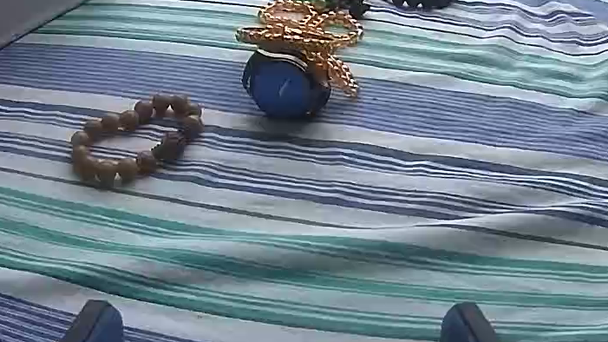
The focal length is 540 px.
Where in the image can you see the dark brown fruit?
I can't find the dark brown fruit in this picture.
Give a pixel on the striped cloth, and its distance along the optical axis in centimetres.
(462, 213), 27.1 centimetres
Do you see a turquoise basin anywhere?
No
